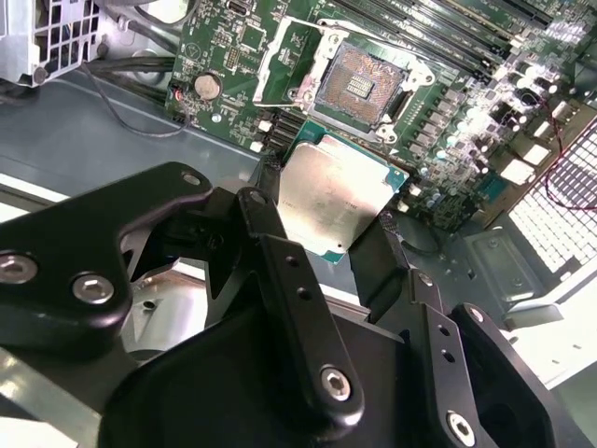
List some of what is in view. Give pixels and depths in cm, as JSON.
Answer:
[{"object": "green motherboard", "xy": [448, 121], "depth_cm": 31.3}, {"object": "cpu", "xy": [340, 201], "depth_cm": 15.0}]

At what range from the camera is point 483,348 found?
0.104 m

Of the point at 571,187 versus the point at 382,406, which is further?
the point at 571,187

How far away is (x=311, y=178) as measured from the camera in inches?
5.79

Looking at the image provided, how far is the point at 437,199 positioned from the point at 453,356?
0.957 feet

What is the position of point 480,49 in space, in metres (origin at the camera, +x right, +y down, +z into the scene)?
(0.139, -0.130, 0.277)

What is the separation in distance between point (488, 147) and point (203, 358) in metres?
0.327

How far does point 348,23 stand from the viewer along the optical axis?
271 mm

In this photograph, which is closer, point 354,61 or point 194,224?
point 194,224

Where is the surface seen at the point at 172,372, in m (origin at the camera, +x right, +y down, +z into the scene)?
(-0.021, 0.025, 0.061)

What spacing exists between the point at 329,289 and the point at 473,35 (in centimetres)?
21.6

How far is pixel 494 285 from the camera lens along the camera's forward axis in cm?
27.6

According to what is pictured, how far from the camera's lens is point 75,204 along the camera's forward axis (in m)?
0.079

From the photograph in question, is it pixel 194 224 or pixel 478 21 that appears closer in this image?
pixel 194 224

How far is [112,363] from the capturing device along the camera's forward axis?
63 mm

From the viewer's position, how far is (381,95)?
30.0 cm

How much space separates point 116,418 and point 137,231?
4.1 centimetres

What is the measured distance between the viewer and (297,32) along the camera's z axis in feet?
0.910
